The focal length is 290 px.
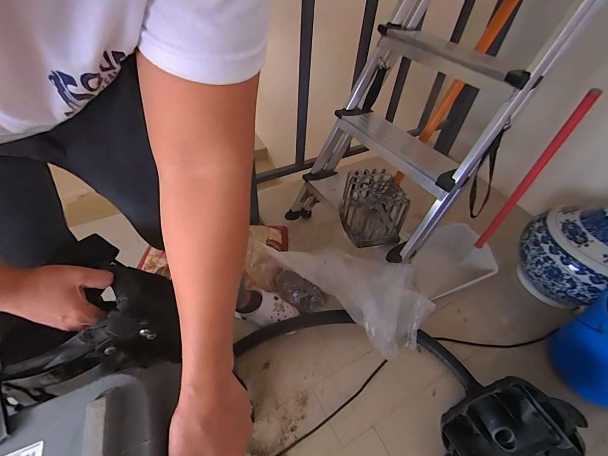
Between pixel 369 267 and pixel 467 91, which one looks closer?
pixel 369 267

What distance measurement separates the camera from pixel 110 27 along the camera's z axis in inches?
6.00

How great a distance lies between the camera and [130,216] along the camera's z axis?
1.706ft

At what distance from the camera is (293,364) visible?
0.797 metres

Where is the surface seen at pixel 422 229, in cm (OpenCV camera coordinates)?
(31.3, 0.5, 76.9)

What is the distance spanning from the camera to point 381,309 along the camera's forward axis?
2.218ft

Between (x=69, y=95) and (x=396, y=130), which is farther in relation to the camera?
(x=396, y=130)

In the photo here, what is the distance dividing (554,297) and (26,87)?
3.874 feet

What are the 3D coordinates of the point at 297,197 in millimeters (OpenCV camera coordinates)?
(-25, -114, 1071)

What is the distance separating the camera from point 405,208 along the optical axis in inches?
29.66

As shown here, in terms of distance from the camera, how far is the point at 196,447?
0.251 metres

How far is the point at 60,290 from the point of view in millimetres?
328

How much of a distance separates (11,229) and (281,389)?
2.133 ft

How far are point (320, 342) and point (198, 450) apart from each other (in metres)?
0.619

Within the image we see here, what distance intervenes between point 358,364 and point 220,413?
2.046 feet

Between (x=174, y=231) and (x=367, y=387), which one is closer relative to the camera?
(x=174, y=231)

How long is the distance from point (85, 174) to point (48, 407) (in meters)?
0.305

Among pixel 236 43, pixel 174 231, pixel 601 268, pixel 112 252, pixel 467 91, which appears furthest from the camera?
pixel 467 91

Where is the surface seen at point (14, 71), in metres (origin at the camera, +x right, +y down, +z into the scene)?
(-0.160, -0.087, 0.160)

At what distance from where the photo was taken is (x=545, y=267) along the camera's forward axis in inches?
32.46

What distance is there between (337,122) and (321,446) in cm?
87.5

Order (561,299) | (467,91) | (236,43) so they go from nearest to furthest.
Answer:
(236,43), (561,299), (467,91)

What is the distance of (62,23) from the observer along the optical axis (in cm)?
14.6
